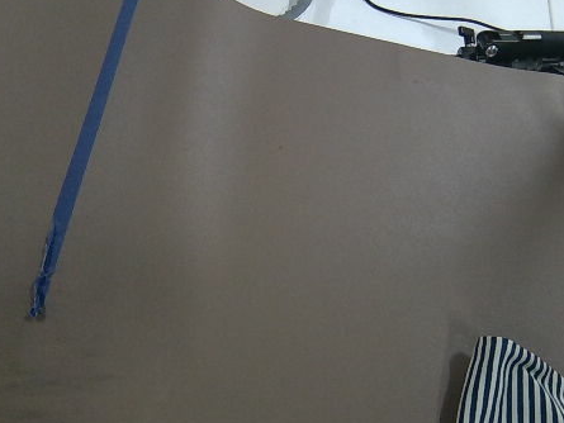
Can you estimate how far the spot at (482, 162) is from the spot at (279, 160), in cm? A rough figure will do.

15 cm

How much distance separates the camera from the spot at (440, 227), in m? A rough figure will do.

Maybe 0.39 m.

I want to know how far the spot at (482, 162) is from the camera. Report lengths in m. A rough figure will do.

Maybe 0.42 m.

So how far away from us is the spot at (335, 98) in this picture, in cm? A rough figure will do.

About 43 cm.

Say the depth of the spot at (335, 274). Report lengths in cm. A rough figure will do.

Somewhere near 36 cm.

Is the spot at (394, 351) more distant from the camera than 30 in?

Nope

